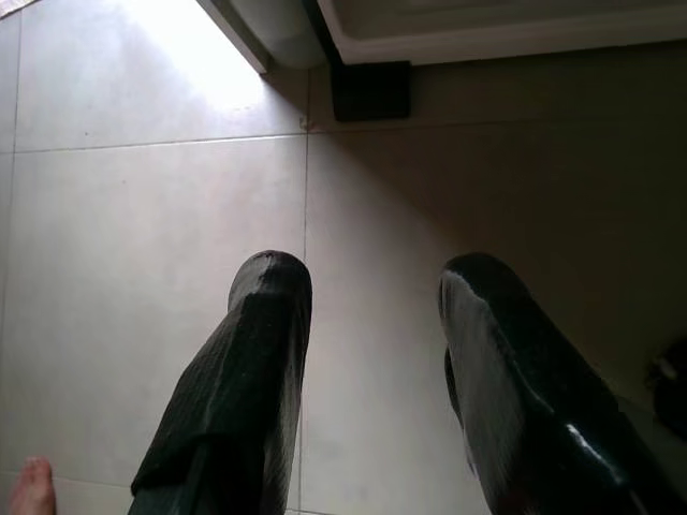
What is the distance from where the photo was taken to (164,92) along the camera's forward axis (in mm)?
736

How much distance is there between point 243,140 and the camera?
69.6 centimetres

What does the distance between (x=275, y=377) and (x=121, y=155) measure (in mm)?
815

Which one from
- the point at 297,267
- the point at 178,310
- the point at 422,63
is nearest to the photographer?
the point at 297,267

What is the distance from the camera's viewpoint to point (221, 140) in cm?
70.5

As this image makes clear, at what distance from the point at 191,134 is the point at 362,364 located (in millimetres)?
465

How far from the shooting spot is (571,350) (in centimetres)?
6.3

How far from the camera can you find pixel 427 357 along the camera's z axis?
60.8 centimetres

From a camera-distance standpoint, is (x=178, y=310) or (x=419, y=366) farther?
(x=178, y=310)

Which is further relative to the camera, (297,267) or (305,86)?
(305,86)

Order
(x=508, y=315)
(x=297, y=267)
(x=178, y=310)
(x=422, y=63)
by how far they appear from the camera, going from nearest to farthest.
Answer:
(x=508, y=315) < (x=297, y=267) < (x=422, y=63) < (x=178, y=310)

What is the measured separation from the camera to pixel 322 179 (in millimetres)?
661

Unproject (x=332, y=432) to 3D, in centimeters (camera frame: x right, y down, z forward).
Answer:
(-2.5, 25.7, 63.6)

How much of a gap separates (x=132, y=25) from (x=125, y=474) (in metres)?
0.775

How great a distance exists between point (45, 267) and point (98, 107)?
308mm

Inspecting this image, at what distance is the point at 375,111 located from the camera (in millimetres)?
626

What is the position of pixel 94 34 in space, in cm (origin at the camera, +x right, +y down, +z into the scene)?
(-46.0, -40.3, 77.8)

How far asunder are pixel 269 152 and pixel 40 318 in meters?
0.537

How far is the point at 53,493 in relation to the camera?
752 mm

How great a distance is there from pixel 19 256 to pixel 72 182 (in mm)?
182

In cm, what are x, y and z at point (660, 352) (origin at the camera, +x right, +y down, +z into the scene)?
(39.4, 12.0, 54.7)

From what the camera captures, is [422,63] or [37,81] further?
[37,81]

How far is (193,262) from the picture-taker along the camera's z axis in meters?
0.705
